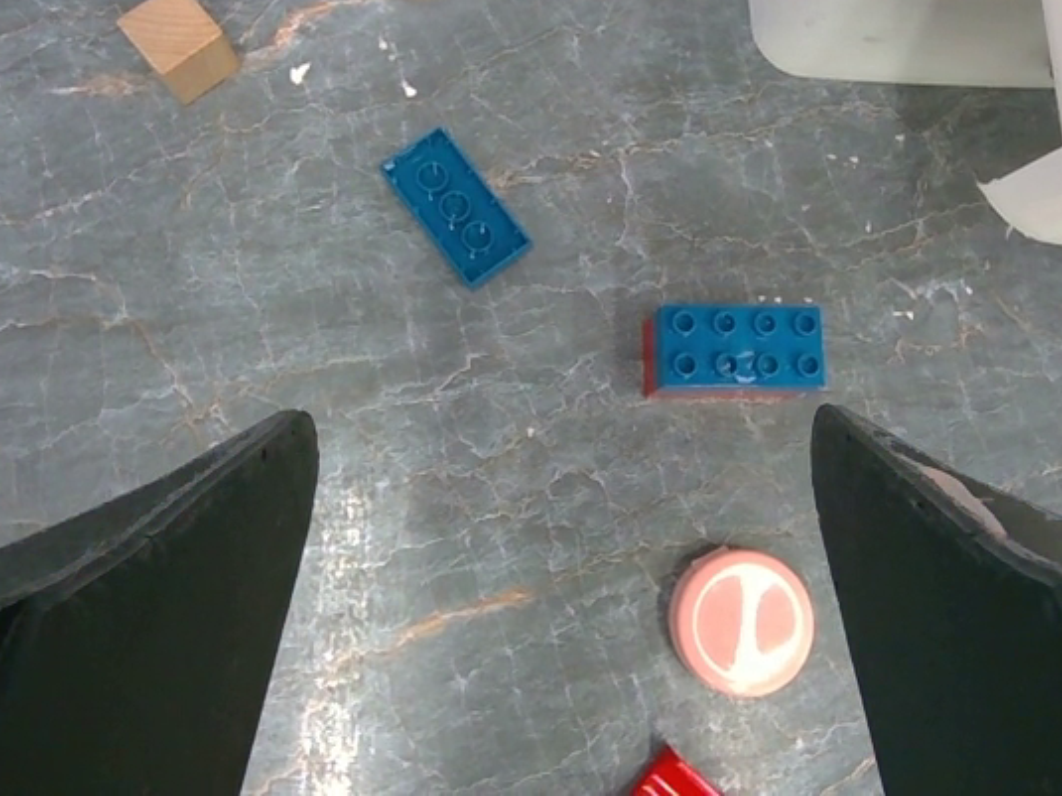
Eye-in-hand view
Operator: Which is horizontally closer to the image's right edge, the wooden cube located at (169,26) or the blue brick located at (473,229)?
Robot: The blue brick
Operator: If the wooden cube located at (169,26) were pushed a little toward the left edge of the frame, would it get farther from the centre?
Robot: Yes
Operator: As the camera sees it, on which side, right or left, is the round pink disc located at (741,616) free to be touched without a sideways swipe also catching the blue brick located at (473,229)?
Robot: Right
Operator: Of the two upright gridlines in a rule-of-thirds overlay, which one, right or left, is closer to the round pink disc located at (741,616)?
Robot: Right
